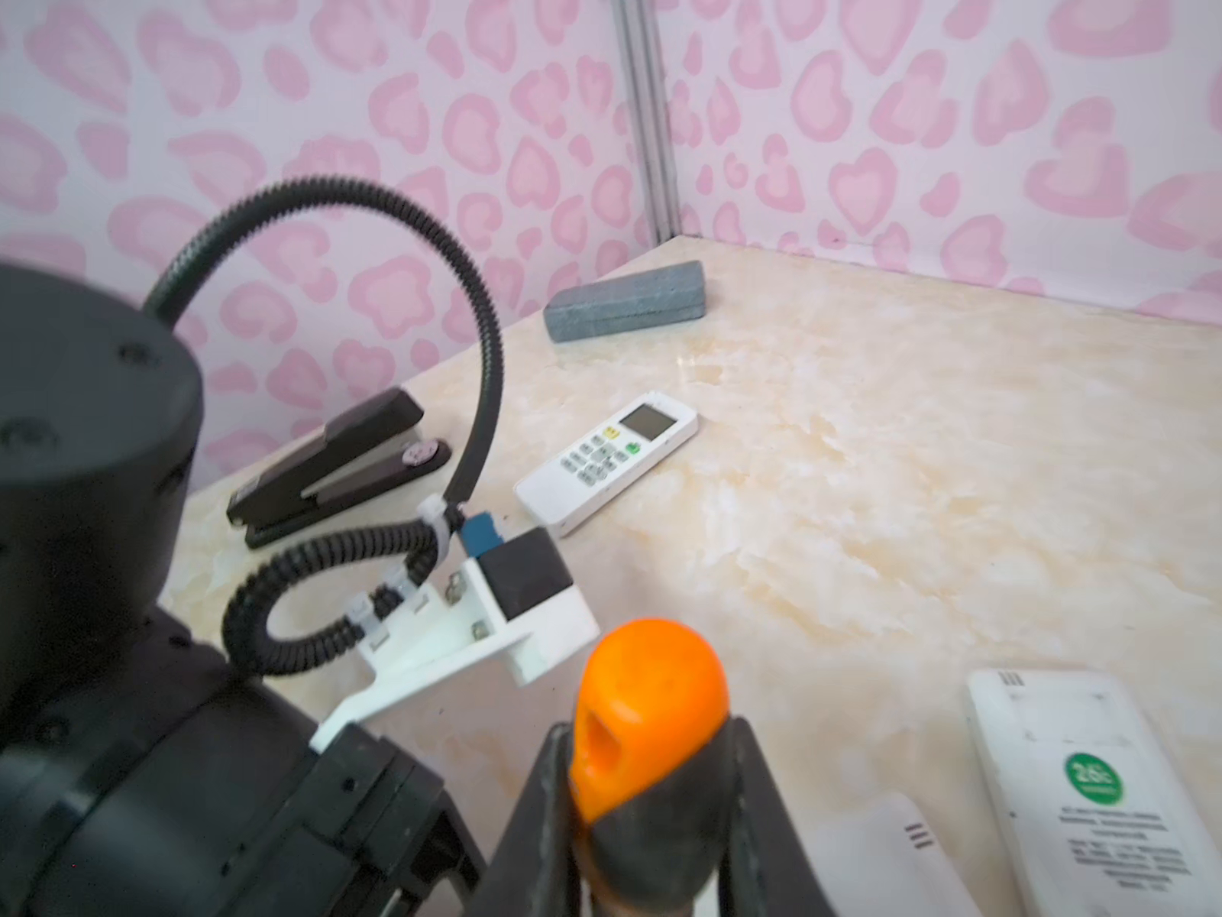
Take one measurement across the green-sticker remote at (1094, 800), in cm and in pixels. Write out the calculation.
Actual span ~ 5.8 cm
Endpoints: (1001, 831), (1176, 774)
Apparent span = sqrt((1176 - 1001)**2 + (831 - 774)**2) = 184 px
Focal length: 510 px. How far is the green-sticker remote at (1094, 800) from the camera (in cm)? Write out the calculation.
Distance = focal length * actual span / apparent span = 510 * 5.8 / 184 = 16.1 cm
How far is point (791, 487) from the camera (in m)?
0.314
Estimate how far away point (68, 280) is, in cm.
10.6
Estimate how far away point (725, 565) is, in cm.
28.2
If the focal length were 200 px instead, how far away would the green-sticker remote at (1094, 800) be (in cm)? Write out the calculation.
Distance = focal length * actual span / apparent span = 200 * 5.8 / 184 = 6.3 cm
